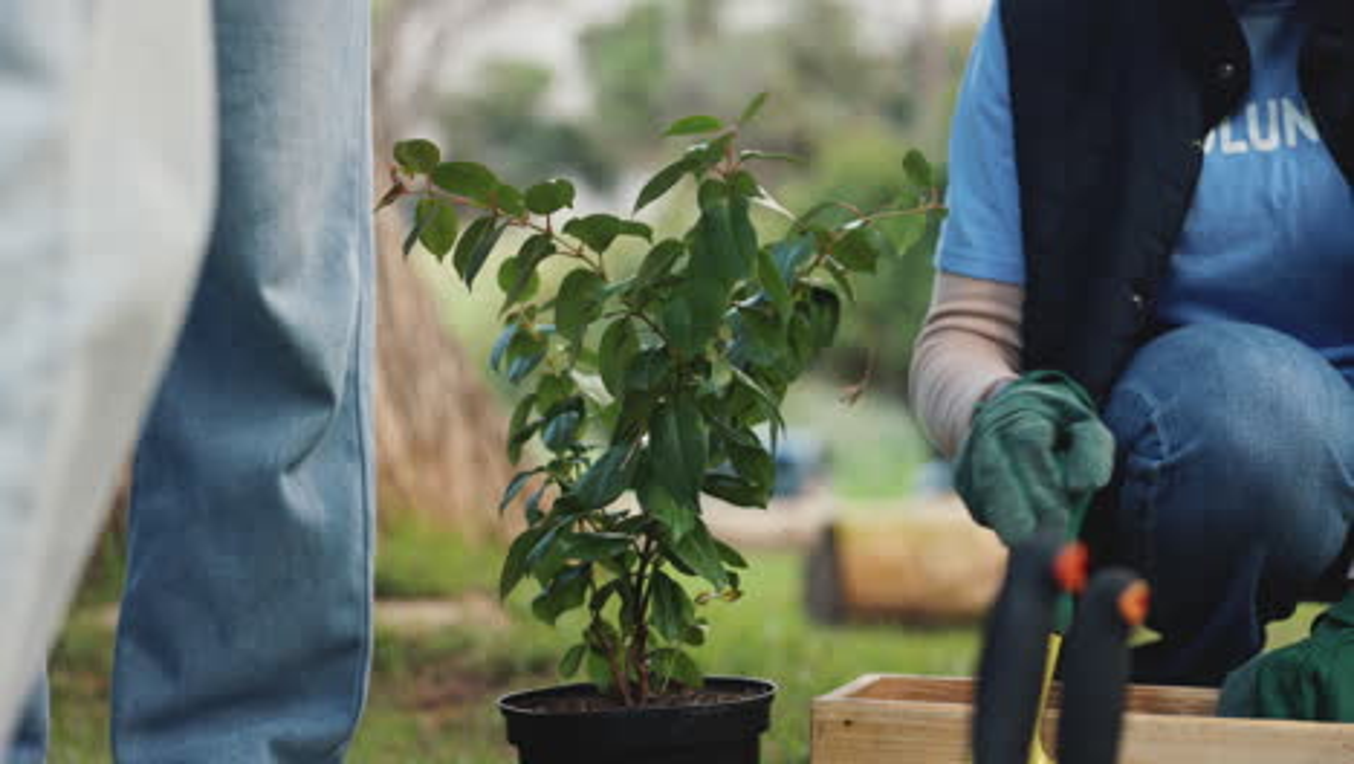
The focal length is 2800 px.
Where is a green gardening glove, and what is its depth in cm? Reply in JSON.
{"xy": [1034, 458], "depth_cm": 173.6}
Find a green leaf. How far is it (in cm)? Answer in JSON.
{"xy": [681, 447], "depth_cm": 208.2}
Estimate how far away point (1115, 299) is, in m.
2.093
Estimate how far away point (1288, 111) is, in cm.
212.5
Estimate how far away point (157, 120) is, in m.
1.444
